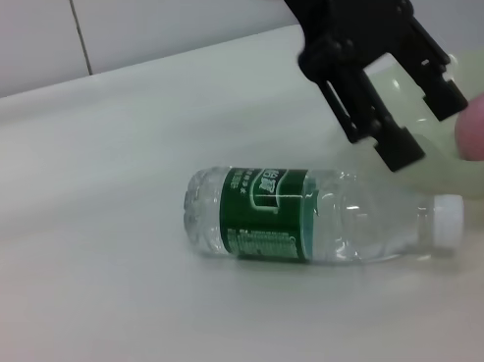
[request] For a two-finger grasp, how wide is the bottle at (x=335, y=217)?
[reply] About 59 mm across.
